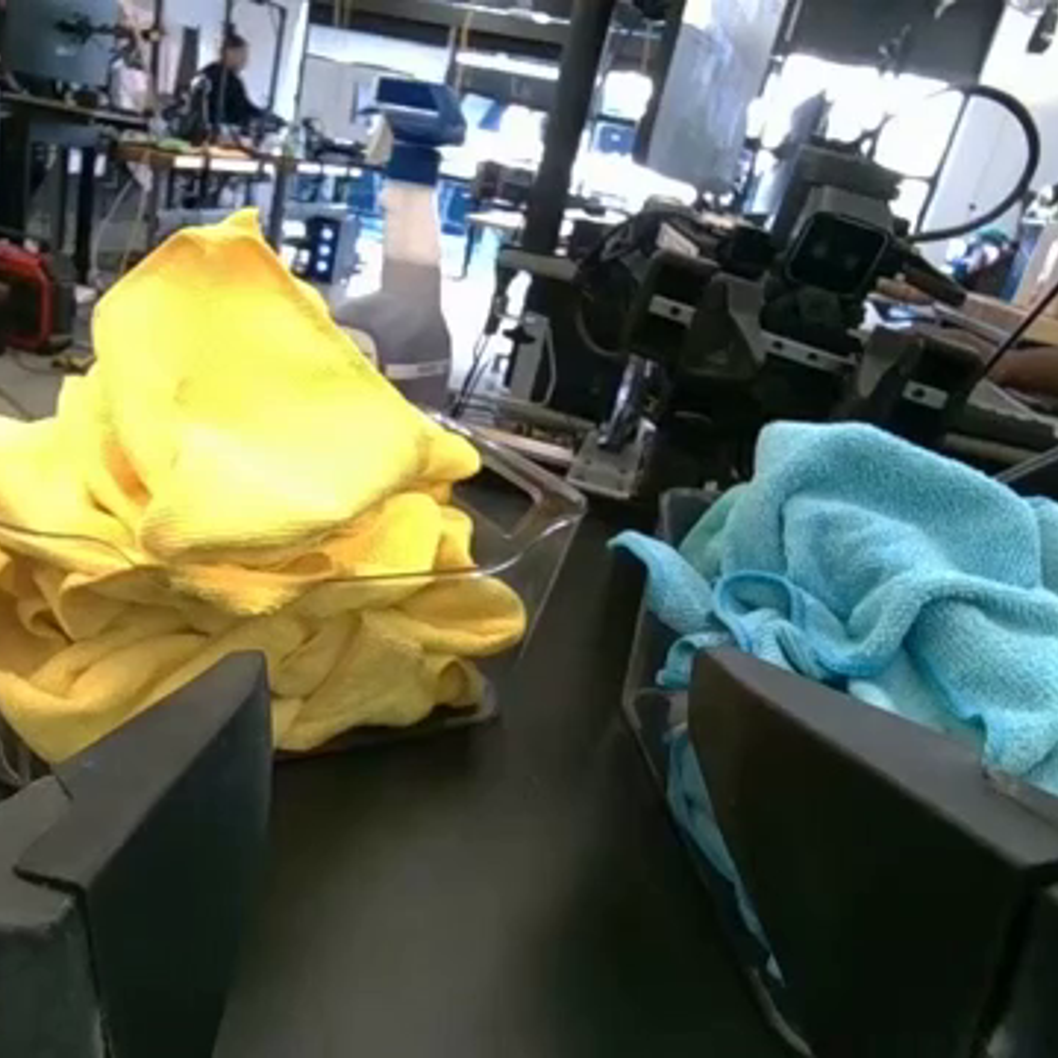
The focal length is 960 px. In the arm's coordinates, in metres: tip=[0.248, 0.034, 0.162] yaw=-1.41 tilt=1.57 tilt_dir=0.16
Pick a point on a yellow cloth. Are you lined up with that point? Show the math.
Yellow cloth: pixel (221, 518)
Where the gripper would land, going straight down: below the picture
Gap right in the picture ≈ -0.054 m
Gap up in the picture ≈ 0.183 m
Picture right, in the arm's axes = (cos(yaw), sin(yaw)) = (cos(-1.41), sin(-1.41)) = (0.160, -0.987)
Picture up, in the arm's axes = (-sin(yaw), cos(yaw)) = (0.987, 0.160)
Move = gap right * picture right + gap up * picture up = -0.054 * (0.160, -0.987) + 0.183 * (0.987, 0.160) = (0.172, 0.083) m
New position = tip + move = (0.248, 0.034) + (0.172, 0.083) = (0.420, 0.117) m
Length of the move = sqrt(0.172^2 + 0.083^2) = 0.191 m
Lined up (within 0.02 m)? 0.191 >= 0.02, so no
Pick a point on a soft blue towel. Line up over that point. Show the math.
Soft blue towel: pixel (927, 589)
Where the gripper would land, going straight down: below the picture
Gap right in the picture ≈ 0.157 m
Gap up in the picture ≈ 0.165 m
Picture right, in the arm's axes = (cos(yaw), sin(yaw)) = (cos(-1.41), sin(-1.41)) = (0.160, -0.987)
Picture up, in the arm's axes = (-sin(yaw), cos(yaw)) = (0.987, 0.160)
Move = gap right * picture right + gap up * picture up = 0.157 * (0.160, -0.987) + 0.165 * (0.987, 0.160) = (0.188, -0.129) m
New position = tip + move = (0.248, 0.034) + (0.188, -0.129) = (0.436, -0.095) m
Length of the move = sqrt(0.188^2 + (-0.129)^2) = 0.228 m
Lined up before moving (within 0.02 m)? 0.228 >= 0.02, so no
